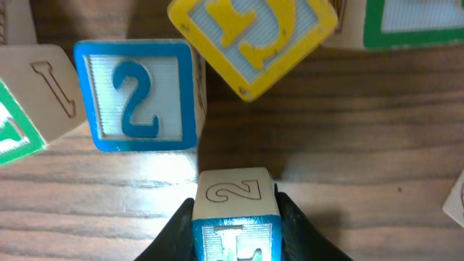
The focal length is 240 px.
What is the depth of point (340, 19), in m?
0.06
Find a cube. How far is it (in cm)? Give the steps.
Pixel: (235, 216)
Endpoints: (192, 214), (279, 214)
Apparent size = 279 − 192 = 87 px
Real size ≈ 2.8 cm
Distance from the camera = focal length × real size ÷ apparent size = 240 × 2.8 ÷ 87 = 7.7 cm
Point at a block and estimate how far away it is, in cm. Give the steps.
Pixel: (142, 76)
Endpoints: (139, 40), (142, 150)
Apparent size = √((142 − 139)² + (150 − 40)²) = 110 px
Real size ≈ 2.9 cm
Distance from the camera = focal length × real size ÷ apparent size = 240 × 2.9 ÷ 110 = 6.3 cm
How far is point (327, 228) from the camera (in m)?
0.12
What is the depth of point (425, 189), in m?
0.11
